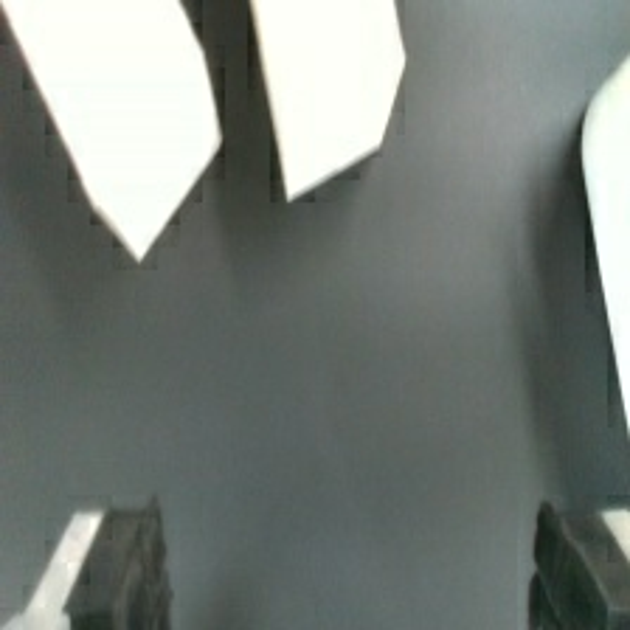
Operator: From this vantage point, how far off is the point at (305, 572)? (in inches) A rough figure will do. Spell it out.
Robot: Five inches.
Operator: Give the depth of the point at (361, 68) relative to the camera. (in inches) A rough figure will do. Spell it out.
Robot: Four inches.
Operator: the depth at the point at (296, 223)? (in inches) A rough figure will do. Spell it out.
Robot: Five inches.
Operator: Need depth of the point at (164, 414) from the camera. (in inches) A rough figure will do. Spell it out.
Robot: Five inches.
Operator: What's the depth of the point at (423, 316) in this frame? (in inches) A rough figure will do. Spell it out.
Robot: Five inches.
